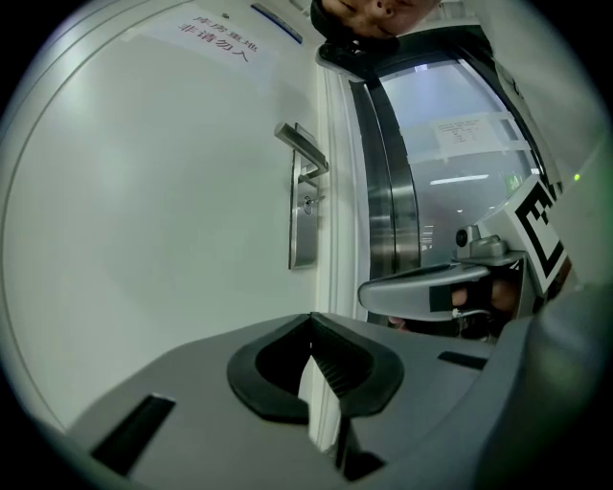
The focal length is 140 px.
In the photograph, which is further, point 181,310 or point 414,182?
point 414,182

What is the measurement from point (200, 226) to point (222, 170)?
8.8 centimetres

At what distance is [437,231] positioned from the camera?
1.563ft

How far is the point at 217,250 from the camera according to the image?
0.575 feet

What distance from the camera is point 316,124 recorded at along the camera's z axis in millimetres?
358

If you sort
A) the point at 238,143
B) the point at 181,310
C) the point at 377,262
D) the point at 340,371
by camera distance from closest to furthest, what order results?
the point at 340,371 → the point at 181,310 → the point at 238,143 → the point at 377,262

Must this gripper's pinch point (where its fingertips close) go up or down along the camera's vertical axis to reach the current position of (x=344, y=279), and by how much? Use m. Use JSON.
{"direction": "down", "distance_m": 0.034}

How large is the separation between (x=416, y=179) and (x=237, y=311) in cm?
78.7

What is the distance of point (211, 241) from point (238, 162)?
0.130 m

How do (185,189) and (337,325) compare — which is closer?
(337,325)

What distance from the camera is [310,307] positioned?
30.2 cm

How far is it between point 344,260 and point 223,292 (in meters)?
0.261

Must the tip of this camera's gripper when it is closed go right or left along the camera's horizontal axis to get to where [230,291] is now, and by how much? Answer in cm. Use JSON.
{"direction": "left", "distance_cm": 11.7}

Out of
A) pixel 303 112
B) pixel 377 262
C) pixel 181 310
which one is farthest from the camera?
pixel 377 262

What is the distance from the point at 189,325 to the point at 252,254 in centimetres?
13.3

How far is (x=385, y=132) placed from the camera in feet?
2.020

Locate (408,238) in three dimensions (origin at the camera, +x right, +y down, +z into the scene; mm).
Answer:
(423, -21, 541)

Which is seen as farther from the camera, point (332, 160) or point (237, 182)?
point (332, 160)

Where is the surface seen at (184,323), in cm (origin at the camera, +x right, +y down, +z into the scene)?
(-15.3, 10.0, 13.2)

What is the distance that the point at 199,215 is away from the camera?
159 millimetres

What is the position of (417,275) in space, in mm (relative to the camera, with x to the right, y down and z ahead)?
(75, 22, 85)

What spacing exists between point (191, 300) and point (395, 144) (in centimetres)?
93.9

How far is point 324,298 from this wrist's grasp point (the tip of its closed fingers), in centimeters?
21.0

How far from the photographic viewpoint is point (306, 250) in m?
0.294

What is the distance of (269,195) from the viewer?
241 millimetres

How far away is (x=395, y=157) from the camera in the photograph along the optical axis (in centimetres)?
58.8

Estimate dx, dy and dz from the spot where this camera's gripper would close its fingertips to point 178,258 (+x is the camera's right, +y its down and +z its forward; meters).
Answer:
(-0.162, -0.035, 0.028)
